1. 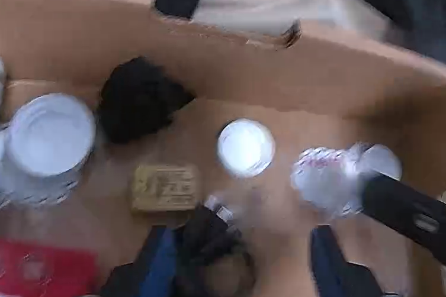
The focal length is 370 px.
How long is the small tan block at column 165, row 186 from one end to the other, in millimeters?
Around 34 millimetres.
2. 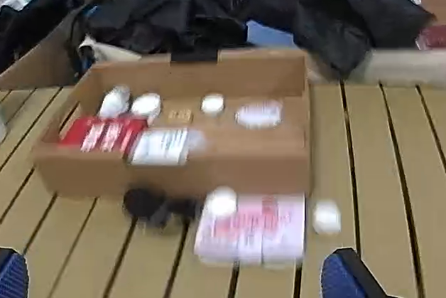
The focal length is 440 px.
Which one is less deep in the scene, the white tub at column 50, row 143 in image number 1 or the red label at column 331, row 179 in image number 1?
The white tub.
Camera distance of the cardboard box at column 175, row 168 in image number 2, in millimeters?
Around 451 millimetres.
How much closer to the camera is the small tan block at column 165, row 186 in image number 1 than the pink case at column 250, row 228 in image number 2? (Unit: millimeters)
243 millimetres.
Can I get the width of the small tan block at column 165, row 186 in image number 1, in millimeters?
Around 23 millimetres.
